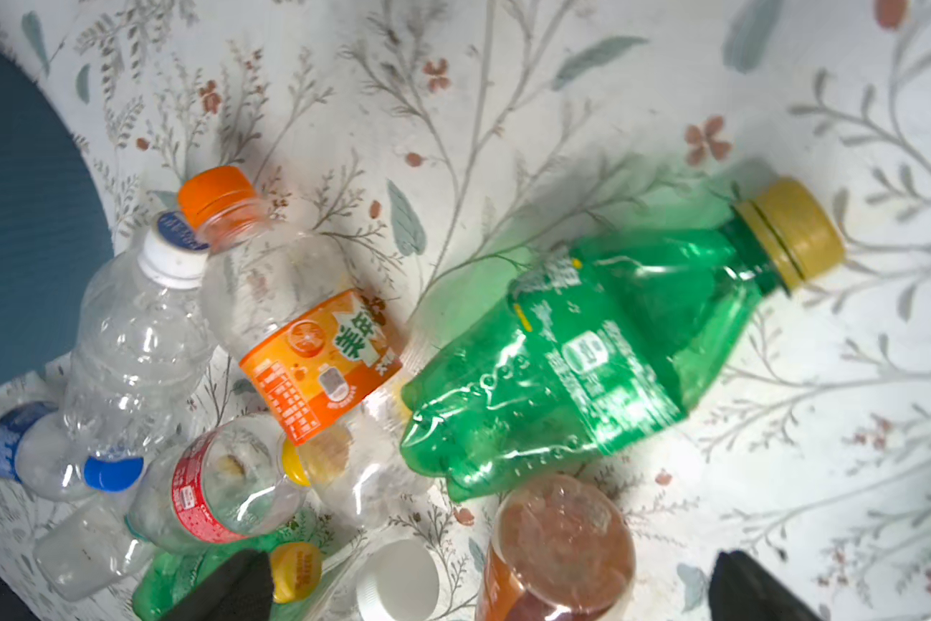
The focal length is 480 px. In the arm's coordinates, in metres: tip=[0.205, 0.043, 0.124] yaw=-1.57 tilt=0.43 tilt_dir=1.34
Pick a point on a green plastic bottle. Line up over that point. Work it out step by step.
Green plastic bottle: pixel (595, 355)
Where the gripper would land: (583, 378)
Error right in the picture ~ 0.004 m
Error up in the picture ~ 0.008 m
Picture right, in the arm's axes = (cos(yaw), sin(yaw)) = (cos(-1.57), sin(-1.57)) = (0.001, -1.000)
Picture up, in the arm's axes = (-sin(yaw), cos(yaw)) = (1.000, 0.001)
Move = error right * picture right + error up * picture up = 0.004 * (0.001, -1.000) + 0.008 * (1.000, 0.001) = (0.008, -0.004) m
Target = tip + move = (0.205, 0.043) + (0.008, -0.004) = (0.213, 0.039) m
Distance to move = sqrt(0.008**2 + (-0.004)**2) = 0.009 m
Lined up before the move (within 0.02 m)? 0.009 < 0.02, so yes
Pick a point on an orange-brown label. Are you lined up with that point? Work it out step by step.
Orange-brown label: pixel (313, 370)
Where the gripper would land: (583, 378)
Error right in the picture ~ -0.105 m
Error up in the picture ~ -0.014 m
Picture right, in the arm's axes = (cos(yaw), sin(yaw)) = (cos(-1.57), sin(-1.57)) = (0.001, -1.000)
Picture up, in the arm's axes = (-sin(yaw), cos(yaw)) = (1.000, 0.001)
Move = error right * picture right + error up * picture up = -0.105 * (0.001, -1.000) + (-0.014) * (1.000, 0.001) = (-0.014, 0.105) m
Target = tip + move = (0.205, 0.043) + (-0.014, 0.105) = (0.191, 0.148) m
Distance to move = sqrt((-0.014)**2 + 0.105**2) = 0.106 m
Lined up (within 0.02 m)? 0.106 >= 0.02, so no
